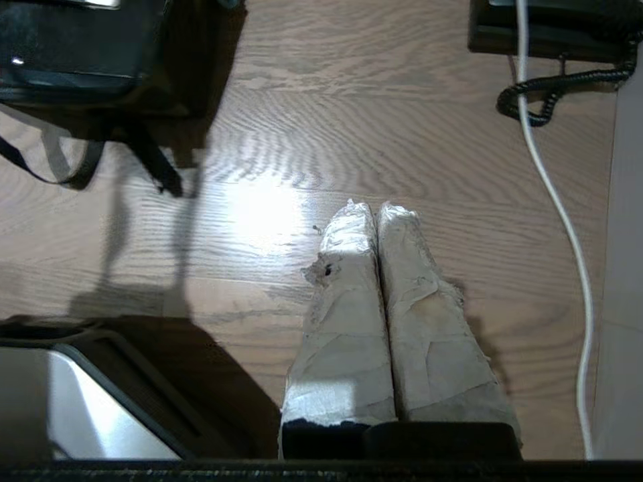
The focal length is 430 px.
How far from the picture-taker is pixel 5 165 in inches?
23.93

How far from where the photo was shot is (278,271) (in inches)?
23.29

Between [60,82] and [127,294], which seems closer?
[60,82]

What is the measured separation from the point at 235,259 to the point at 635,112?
21.87 inches

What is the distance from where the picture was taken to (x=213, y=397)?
1.949 feet

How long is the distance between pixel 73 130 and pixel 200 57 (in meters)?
0.212

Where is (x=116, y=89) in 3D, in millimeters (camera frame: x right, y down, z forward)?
(-207, -154, 445)

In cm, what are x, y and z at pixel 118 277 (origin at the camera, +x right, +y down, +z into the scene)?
(-27.6, 5.0, 60.1)

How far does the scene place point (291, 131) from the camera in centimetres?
59.5

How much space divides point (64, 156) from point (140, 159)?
0.363ft

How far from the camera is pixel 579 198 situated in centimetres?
57.8

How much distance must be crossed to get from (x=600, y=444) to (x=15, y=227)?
855 mm

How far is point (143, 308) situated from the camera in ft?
1.966

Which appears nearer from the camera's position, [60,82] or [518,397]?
[60,82]

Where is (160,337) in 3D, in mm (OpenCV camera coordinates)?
(-219, 132, 598)

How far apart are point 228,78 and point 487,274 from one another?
1.456 feet

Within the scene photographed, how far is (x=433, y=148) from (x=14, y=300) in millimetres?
610

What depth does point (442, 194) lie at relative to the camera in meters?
0.585

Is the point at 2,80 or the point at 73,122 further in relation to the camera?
the point at 73,122

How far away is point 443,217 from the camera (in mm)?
585

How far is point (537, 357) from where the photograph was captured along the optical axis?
1.903 ft
